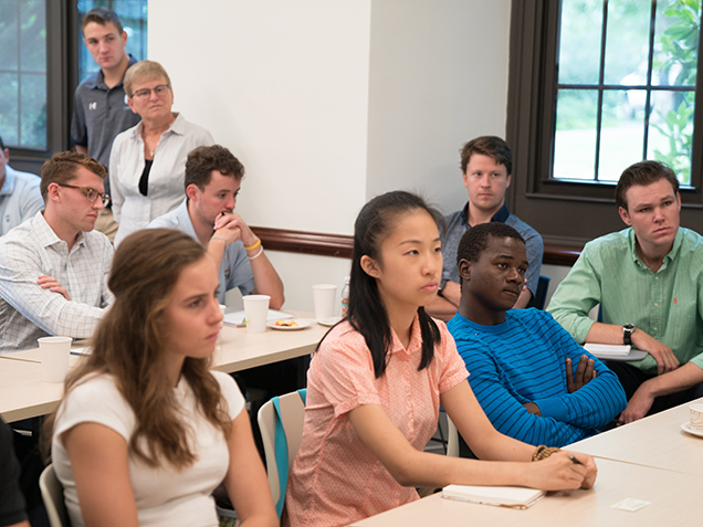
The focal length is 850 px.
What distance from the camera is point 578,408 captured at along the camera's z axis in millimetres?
2333

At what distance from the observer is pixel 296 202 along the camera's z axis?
431 cm

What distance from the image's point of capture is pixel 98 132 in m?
4.90

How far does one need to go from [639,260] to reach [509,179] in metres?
0.95

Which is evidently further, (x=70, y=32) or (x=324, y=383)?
(x=70, y=32)

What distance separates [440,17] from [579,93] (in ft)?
2.77

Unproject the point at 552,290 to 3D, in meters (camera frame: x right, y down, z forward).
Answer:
(1.01, 0.13, 4.24)

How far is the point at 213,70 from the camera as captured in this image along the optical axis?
177 inches

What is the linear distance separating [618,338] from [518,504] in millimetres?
1728

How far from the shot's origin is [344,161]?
4.09 meters

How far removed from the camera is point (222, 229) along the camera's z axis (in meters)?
3.45

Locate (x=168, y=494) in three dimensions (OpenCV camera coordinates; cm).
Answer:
(-33, 42, 155)

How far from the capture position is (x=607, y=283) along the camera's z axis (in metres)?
3.37

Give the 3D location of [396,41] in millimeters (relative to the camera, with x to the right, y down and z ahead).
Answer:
(214, -1062, 4040)

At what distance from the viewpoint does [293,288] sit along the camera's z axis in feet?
14.5

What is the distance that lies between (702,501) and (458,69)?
122 inches

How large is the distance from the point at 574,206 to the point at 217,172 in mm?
1964

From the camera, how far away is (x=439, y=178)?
436 centimetres

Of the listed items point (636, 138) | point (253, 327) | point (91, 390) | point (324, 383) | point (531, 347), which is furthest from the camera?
point (636, 138)

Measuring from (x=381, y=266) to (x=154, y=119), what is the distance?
2732 mm

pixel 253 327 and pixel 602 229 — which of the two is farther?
pixel 602 229

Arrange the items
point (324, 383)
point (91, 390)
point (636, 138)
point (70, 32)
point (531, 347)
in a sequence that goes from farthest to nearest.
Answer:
1. point (70, 32)
2. point (636, 138)
3. point (531, 347)
4. point (324, 383)
5. point (91, 390)
